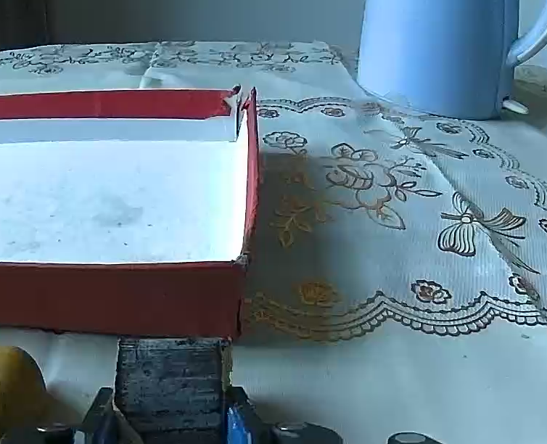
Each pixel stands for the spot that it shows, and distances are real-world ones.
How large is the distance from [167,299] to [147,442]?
0.216 feet

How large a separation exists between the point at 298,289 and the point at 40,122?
0.216m

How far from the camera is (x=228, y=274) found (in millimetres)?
180

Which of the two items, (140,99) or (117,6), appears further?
(117,6)

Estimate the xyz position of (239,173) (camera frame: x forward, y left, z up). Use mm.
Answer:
(309, 19, 27)

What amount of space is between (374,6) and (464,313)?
0.353 metres

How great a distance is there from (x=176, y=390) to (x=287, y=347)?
0.262ft

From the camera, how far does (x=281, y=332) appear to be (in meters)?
0.207

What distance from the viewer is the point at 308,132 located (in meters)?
0.397

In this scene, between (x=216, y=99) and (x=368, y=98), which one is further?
(x=368, y=98)

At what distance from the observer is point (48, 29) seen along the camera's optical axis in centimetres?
127.0

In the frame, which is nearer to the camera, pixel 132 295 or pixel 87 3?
pixel 132 295

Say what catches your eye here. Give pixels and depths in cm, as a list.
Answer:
- pale blue electric kettle (440, 0): 43.2 cm
- dark grey cut eggplant block (172, 395): 12.5 cm

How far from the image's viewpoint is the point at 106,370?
18.0 centimetres

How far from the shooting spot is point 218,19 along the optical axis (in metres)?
1.188

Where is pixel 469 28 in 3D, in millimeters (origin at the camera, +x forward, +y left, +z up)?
(436, -177, 169)

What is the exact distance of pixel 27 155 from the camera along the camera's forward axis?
0.321m

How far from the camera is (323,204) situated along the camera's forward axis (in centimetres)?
29.8
